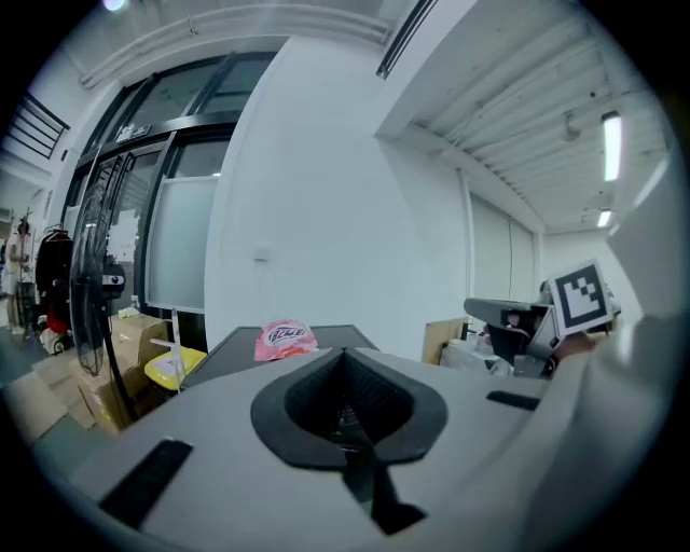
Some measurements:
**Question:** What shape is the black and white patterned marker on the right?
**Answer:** Square

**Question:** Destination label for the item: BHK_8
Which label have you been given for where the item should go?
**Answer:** The item should go to BHK_8.

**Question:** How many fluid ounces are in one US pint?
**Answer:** 16 fluid ounces

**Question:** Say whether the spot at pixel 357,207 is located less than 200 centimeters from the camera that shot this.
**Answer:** yes

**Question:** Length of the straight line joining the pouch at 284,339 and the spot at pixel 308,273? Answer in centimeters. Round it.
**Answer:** 58 centimeters

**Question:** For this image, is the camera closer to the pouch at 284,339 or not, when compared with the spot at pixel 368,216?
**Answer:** yes

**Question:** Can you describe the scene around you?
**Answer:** I'm in a bright indoor room with white walls, seen through a wide fisheye lens, with a dark gripper in front of me and a table just beyond it holding a pink and red item. On the left there are dark-framed glass panels, a fan, cardboard boxes and something yellow. On the right there is a black and white square marker, and ceiling lights are on above.

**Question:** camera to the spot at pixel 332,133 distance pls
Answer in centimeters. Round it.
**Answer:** 111 centimeters

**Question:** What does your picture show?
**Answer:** It shows a fisheye view of a white-walled room, with a gripper in the foreground and a pink and red item on a dark table ahead.

